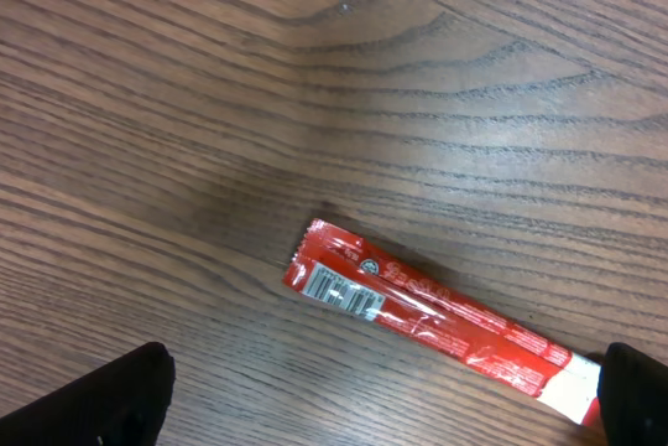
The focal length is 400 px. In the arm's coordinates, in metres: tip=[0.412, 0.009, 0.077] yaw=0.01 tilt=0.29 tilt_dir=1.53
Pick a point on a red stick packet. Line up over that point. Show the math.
Red stick packet: pixel (324, 274)
Going straight down, the gripper lands at: (375, 276)
Offset right in the image ≈ -0.021 m
Offset up in the image ≈ 0.000 m
Image right, in the arm's axes = (cos(yaw), sin(yaw)) = (cos(0.01), sin(0.01)) = (1.000, 0.010)
Image up, in the arm's axes = (-sin(yaw), cos(yaw)) = (-0.010, 1.000)
Move = offset right × image right + offset up × image up = -0.021 × (1.000, 0.010) + 0.000 × (-0.010, 1.000) = (-0.021, 0.000) m
Target = tip + move = (0.412, 0.009) + (-0.021, 0.000) = (0.391, 0.009) m
Length of the move = √((-0.021)² + 0.000²) = 0.021 m
Lined up already (within 0.02 m)? 0.021 ≥ 0.02, so no
